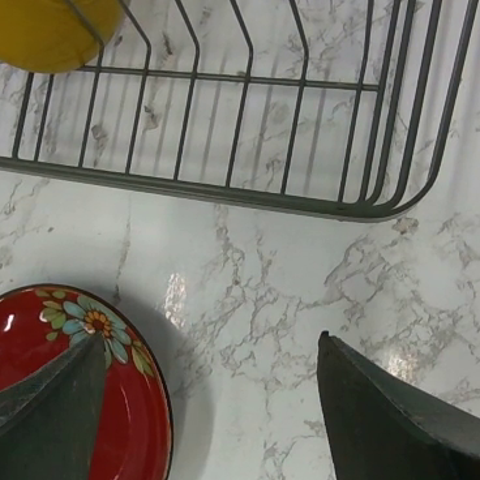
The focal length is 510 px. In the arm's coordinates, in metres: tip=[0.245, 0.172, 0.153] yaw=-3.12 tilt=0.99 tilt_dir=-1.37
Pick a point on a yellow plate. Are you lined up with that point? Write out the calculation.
Yellow plate: at (3, 5)
Going straight down, the gripper lands at: (276, 339)
Error right in the picture ~ -0.121 m
Error up in the picture ~ 0.166 m
Picture right, in the arm's axes = (cos(yaw), sin(yaw)) = (cos(-3.12), sin(-3.12)) = (-1.000, -0.022)
Picture up, in the arm's axes = (-sin(yaw), cos(yaw)) = (0.022, -1.000)
Move = error right * picture right + error up * picture up = -0.121 * (-1.000, -0.022) + 0.166 * (0.022, -1.000) = (0.125, -0.163) m
Target = tip + move = (0.245, 0.172) + (0.125, -0.163) = (0.370, 0.009) m
Distance to move = sqrt(0.125**2 + (-0.163)**2) = 0.205 m
Lined up (within 0.02 m)? 0.205 >= 0.02, so no
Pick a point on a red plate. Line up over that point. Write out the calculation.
Red plate: at (31, 322)
Going straight down, the gripper lands at: (276, 339)
Error right in the picture ~ -0.142 m
Error up in the picture ~ 0.010 m
Picture right, in the arm's axes = (cos(yaw), sin(yaw)) = (cos(-3.12), sin(-3.12)) = (-1.000, -0.022)
Picture up, in the arm's axes = (-sin(yaw), cos(yaw)) = (0.022, -1.000)
Move = error right * picture right + error up * picture up = -0.142 * (-1.000, -0.022) + 0.010 * (0.022, -1.000) = (0.142, -0.007) m
Target = tip + move = (0.245, 0.172) + (0.142, -0.007) = (0.387, 0.165) m
Distance to move = sqrt(0.142**2 + (-0.007)**2) = 0.142 m
Already lined up (within 0.02 m)? 0.142 >= 0.02, so no
